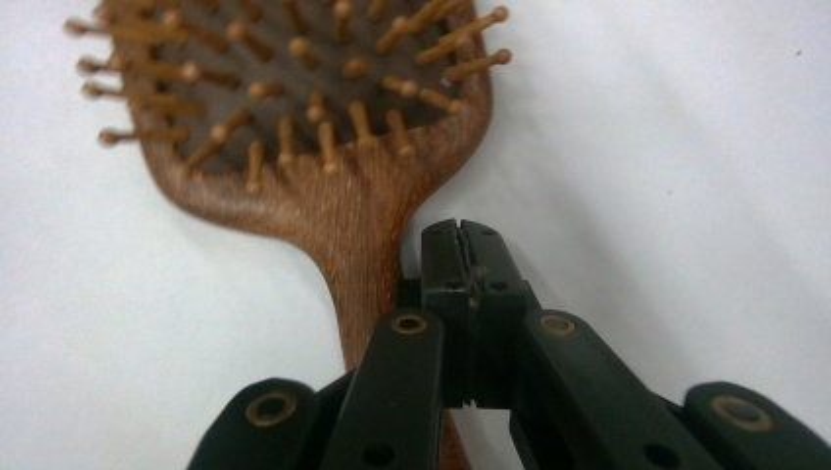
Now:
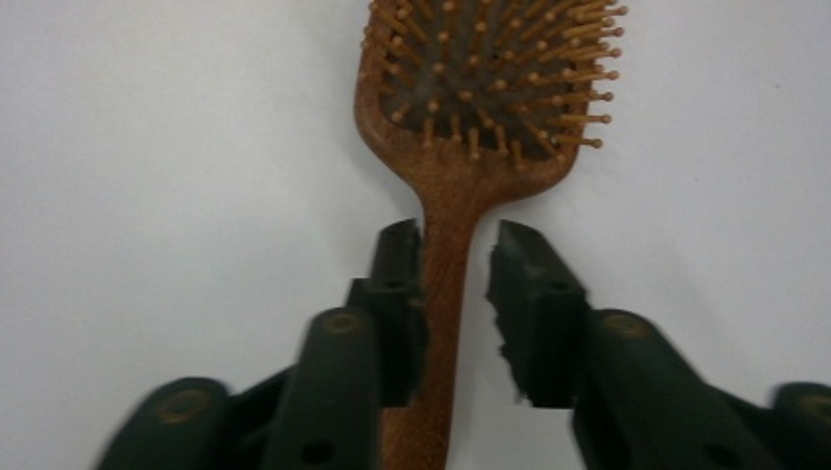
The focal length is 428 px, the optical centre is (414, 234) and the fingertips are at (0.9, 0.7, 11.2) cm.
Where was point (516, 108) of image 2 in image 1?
[357, 66]
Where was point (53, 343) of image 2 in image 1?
out of view
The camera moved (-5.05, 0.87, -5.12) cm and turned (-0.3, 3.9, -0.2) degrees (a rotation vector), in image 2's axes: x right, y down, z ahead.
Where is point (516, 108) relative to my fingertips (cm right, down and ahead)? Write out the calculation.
Same point in image 1: (357, 66)
Lens distortion: small
With the camera's turn undone = (357, 66) rotated by (0.3, -3.9, 0.2) degrees = (327, 61)
Disparity in x = 327 − 516 = -189 px
Pixels from centre = 327 − 414 = -87 px
Depth = (focal length × move right − pixels from centre × move ahead) ÷ disparity = (428 × (-5.05) − (-87) × (-5.12)) ÷ (-189) = (-2161.4 − 445.44) ÷ (-189) = -2606.84 ÷ (-189) = 13.8 cm
Right of the camera = (x − centre x) × depth ÷ focal length = (516 − 414) × 13.8 ÷ 428 = 3.3 cm
Down from the camera = (y − centre y) × depth ÷ focal length = (108 − 234) × 13.8 ÷ 428 = -4.1 cm
Offset = (right, down, depth) − fingertips = (3.3, -4.1, 13.8) − (0.9, 0.7, 11.2) = (2.4, -4.8, 2.6) cm
Between the fingers? no
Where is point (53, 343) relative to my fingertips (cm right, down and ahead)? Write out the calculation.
Same point in image 1: out of view, so can't triangulate
Estimated depth ≈ 13.5 cm
Right of the camera = (x − centre x) × depth ÷ focal length = (53 − 414) × 13.5 ÷ 428 = -11.4 cm
Down from the camera = (y − centre y) × depth ÷ focal length = (343 − 234) × 13.5 ÷ 428 = 3.4 cm
Offset = (right, down, depth) − fingertips = (-11.4, 3.4, 13.5) − (0.9, 0.7, 11.2) = (-12.3, 2.7, 2.3) cm
Between the fingers? no
